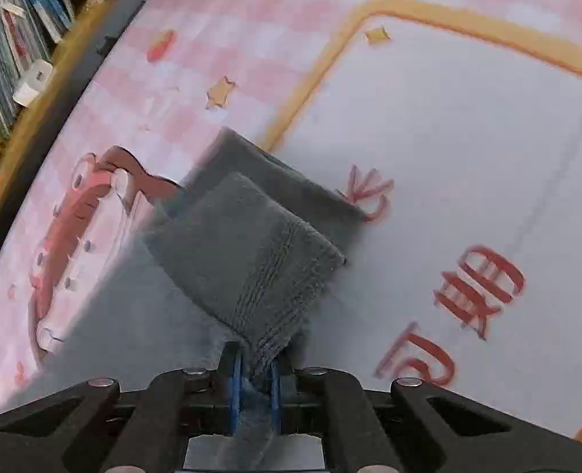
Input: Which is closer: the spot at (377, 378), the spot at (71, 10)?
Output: the spot at (377, 378)
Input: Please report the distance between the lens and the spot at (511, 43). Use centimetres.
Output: 15.9 cm
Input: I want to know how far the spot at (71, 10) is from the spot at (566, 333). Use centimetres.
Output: 60.9 cm
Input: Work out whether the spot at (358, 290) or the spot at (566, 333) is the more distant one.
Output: the spot at (358, 290)
